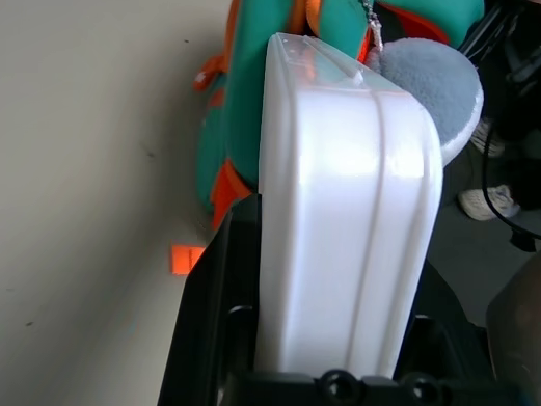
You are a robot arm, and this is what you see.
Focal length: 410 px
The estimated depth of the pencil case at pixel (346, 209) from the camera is 7 centimeters.
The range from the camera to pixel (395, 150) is 7 centimeters.
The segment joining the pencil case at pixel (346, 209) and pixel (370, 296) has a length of 2 centimeters.
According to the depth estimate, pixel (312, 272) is 7 centimeters from the camera.
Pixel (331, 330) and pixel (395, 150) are 3 centimeters apart.
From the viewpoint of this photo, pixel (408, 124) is 7 centimeters away.
